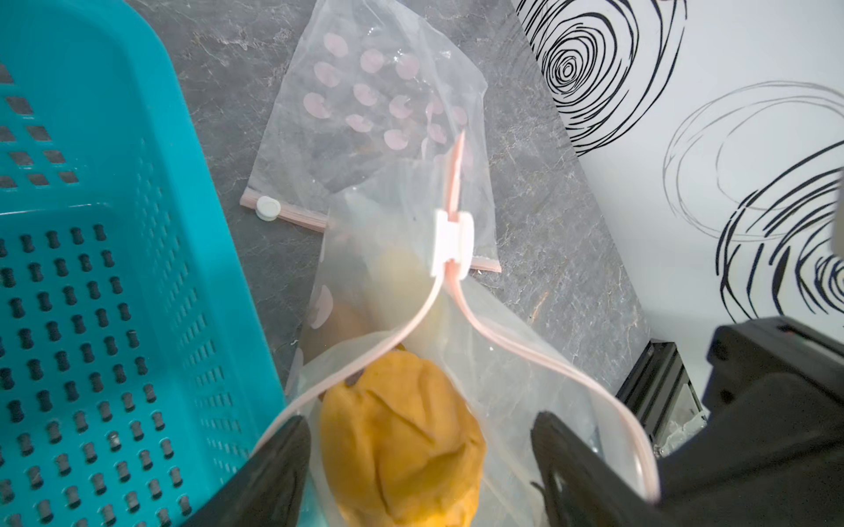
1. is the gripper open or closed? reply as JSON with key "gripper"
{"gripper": "open"}
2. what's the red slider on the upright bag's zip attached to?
Slider is white, not red; it's on the pink zip strip.
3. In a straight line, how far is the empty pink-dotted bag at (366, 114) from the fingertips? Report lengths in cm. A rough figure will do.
28
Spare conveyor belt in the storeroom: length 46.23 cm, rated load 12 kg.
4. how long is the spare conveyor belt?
The spare conveyor belt is 46.23 cm long.
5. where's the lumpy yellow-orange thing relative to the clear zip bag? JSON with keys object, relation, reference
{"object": "lumpy yellow-orange thing", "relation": "in", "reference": "clear zip bag"}
